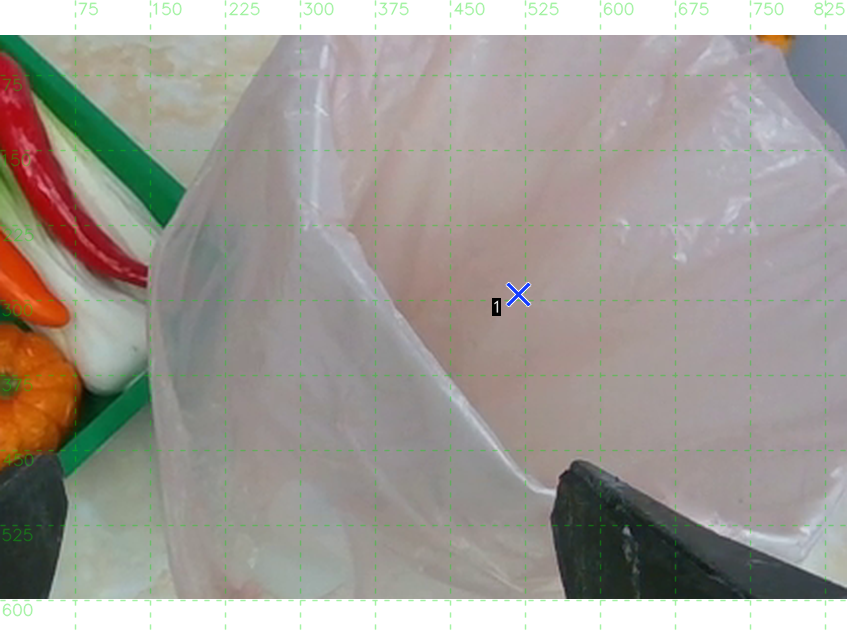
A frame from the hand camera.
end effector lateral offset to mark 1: Right: 4.0 inches.
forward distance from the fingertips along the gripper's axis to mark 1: 8.1 inches.
